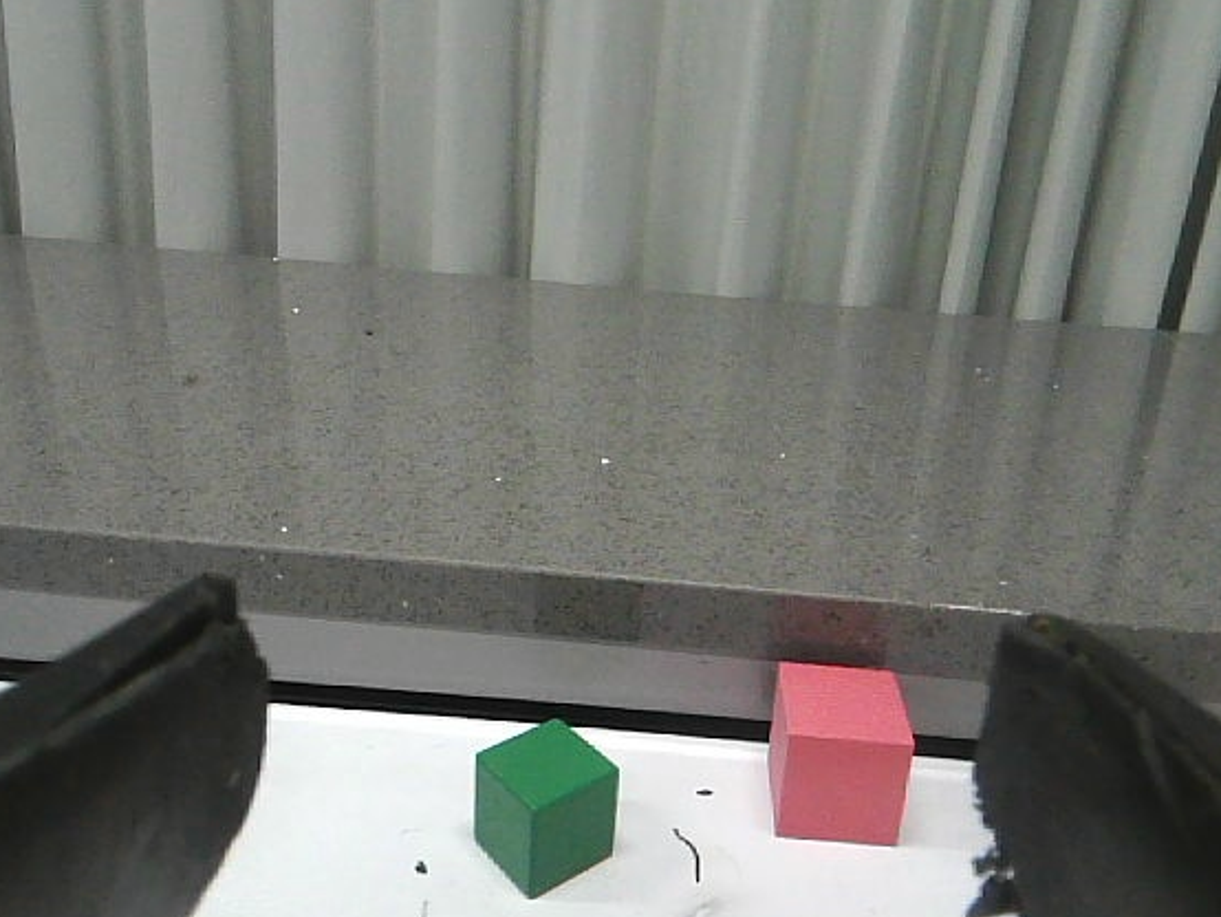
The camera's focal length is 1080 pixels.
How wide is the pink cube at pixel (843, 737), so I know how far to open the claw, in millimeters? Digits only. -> 69
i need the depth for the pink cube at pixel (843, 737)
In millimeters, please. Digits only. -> 507
